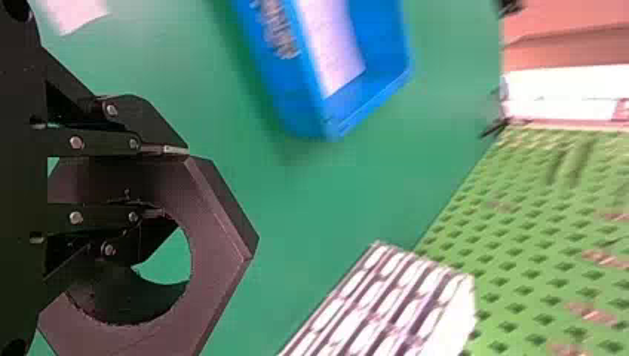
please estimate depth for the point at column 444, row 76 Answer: Approximately 33.3 inches.
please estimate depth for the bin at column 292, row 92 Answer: Approximately 17.3 inches.
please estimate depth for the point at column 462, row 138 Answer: Approximately 38.9 inches.
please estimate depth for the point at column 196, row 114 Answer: Approximately 16.2 inches.
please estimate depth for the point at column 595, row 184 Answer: Approximately 34.2 inches.
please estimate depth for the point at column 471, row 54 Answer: Approximately 36.8 inches.
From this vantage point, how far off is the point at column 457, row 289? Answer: Approximately 22.7 inches.
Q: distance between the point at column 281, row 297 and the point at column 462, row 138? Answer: Approximately 29.2 inches.
